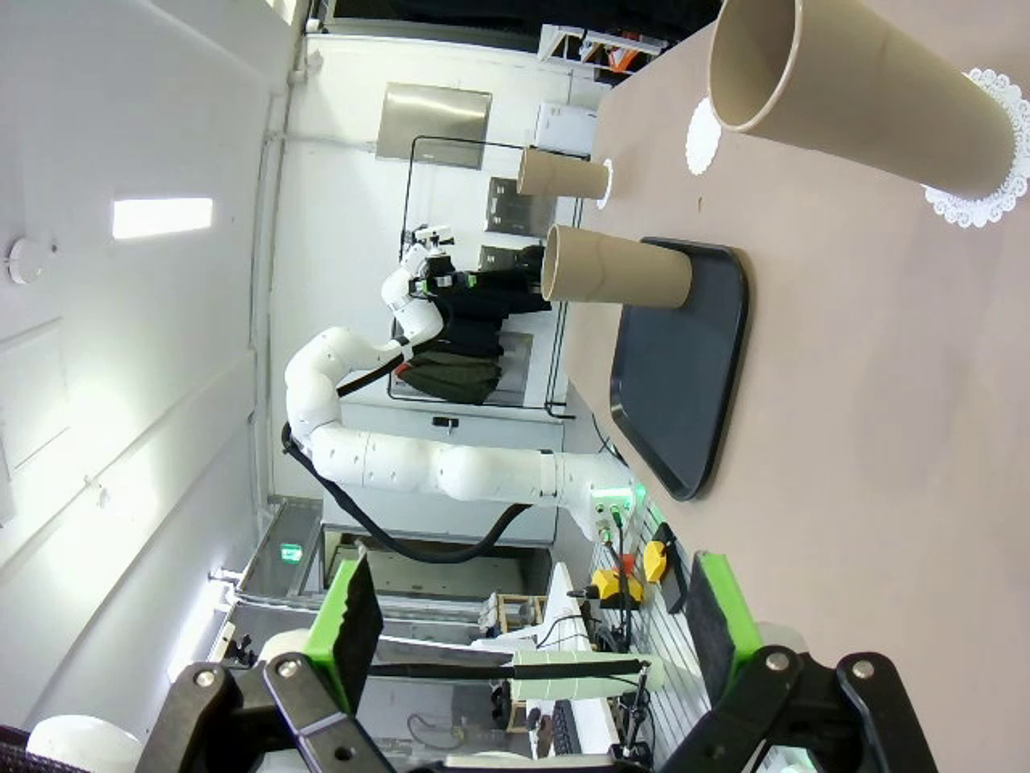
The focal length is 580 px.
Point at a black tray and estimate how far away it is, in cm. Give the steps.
Location: (673, 369)
Opposite edges: (655, 474), (697, 244)
Apparent size = √((697 − 655)² + (474 − 244)²) = 234 px
Physical size ≈ 26.6 cm
Distance = focal length × physical size / apparent size = 580 × 26.6 / 234 = 65.9 cm
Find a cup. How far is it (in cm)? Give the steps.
Location: (591, 266)
Opposite edges: (615, 301), (619, 238)
Apparent size = √((619 − 615)² + (301 − 238)²) = 63 px
Physical size ≈ 6.9 cm
Distance = focal length × physical size / apparent size = 580 × 6.9 / 63 = 63.5 cm
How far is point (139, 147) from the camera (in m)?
2.08
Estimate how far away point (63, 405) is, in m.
1.79
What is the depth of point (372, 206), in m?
4.06
